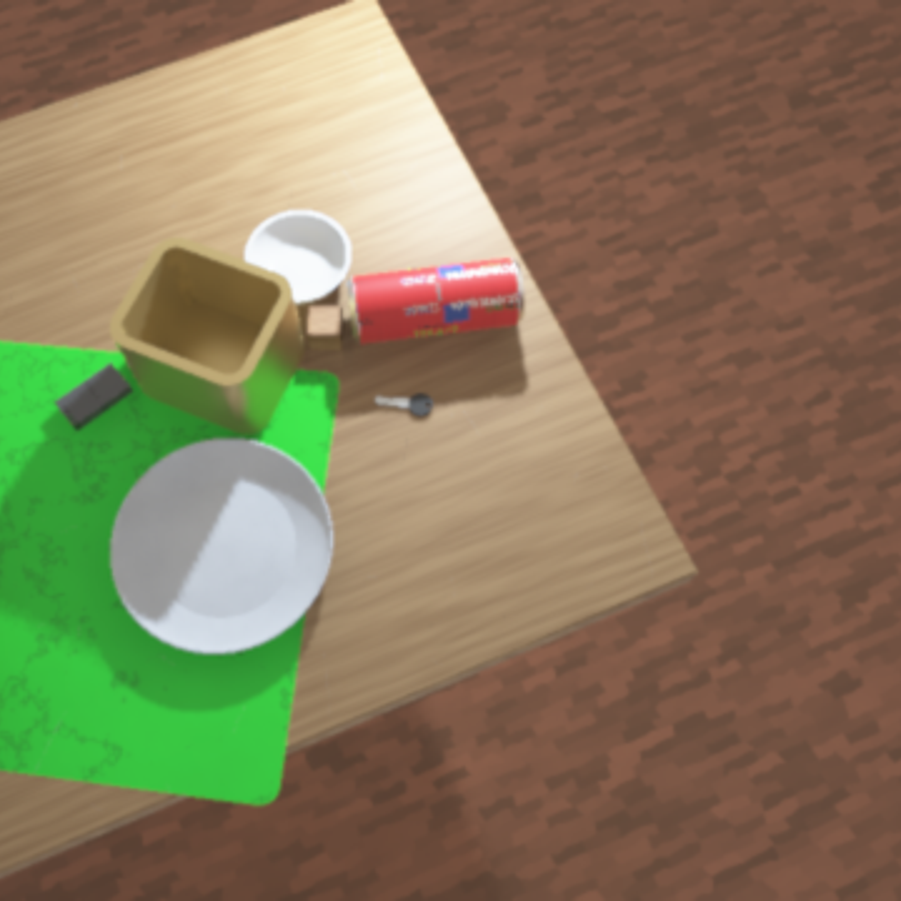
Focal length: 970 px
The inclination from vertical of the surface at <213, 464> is 66°.
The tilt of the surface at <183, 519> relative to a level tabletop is 0°.
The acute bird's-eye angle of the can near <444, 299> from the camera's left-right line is 9°.
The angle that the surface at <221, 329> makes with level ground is 0°.
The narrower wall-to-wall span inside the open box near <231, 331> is 0.081 m.
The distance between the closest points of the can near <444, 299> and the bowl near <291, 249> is 0.008 m.
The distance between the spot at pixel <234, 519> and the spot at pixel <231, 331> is 0.157 m.
